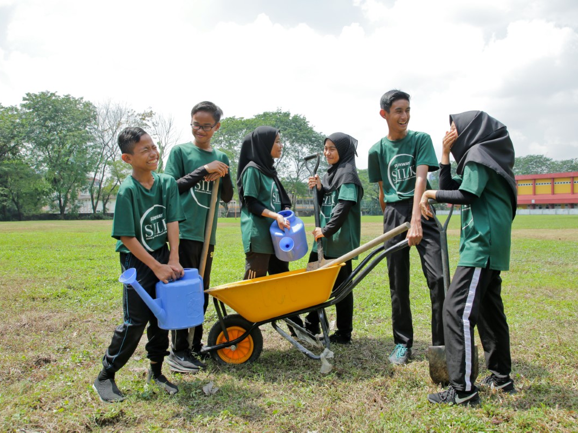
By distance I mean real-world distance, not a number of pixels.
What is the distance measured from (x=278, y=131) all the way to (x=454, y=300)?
2002 millimetres

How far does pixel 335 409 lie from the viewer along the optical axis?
2.34 m

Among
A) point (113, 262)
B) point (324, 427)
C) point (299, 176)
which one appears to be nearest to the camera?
point (324, 427)

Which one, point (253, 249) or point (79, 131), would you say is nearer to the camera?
point (253, 249)

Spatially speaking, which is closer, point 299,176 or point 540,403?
point 540,403

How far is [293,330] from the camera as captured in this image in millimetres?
3267

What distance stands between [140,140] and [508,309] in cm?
429

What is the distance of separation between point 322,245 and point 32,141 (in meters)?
44.7

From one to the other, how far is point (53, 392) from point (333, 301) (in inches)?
75.5

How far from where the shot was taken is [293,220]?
3271 mm

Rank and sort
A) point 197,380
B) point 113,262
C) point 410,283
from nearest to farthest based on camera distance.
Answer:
point 197,380
point 410,283
point 113,262

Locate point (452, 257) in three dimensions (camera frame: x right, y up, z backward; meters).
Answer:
(3.65, -0.92, -8.85)

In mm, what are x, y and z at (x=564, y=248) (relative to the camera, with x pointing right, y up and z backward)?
(7191, -828, -10303)

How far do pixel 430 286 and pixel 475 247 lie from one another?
0.71 meters

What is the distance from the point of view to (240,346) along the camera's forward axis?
3.09 m

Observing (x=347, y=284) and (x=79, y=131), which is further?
(x=79, y=131)

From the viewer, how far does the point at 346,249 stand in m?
3.39

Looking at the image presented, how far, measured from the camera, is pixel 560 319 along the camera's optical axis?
13.3 ft

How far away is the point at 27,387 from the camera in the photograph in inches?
102

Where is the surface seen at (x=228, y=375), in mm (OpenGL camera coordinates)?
(-433, -1150, -2863)

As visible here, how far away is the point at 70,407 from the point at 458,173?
2.74 metres

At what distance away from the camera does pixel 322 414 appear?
2.27 meters

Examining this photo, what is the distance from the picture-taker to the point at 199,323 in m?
2.49
